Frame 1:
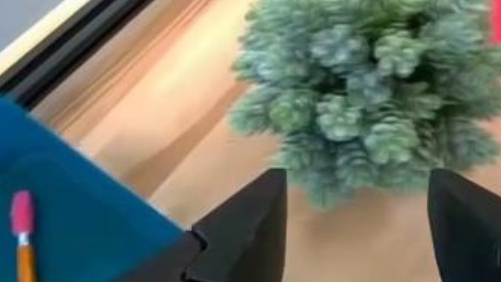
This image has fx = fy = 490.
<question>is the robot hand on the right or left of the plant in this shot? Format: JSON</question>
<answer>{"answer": "left"}</answer>
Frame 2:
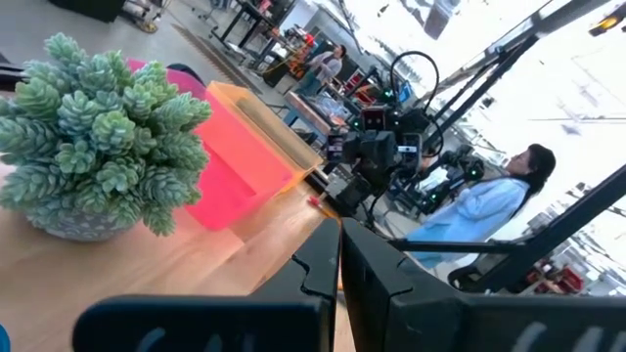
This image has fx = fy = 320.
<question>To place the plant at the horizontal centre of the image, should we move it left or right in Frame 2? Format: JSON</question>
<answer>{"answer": "right"}</answer>
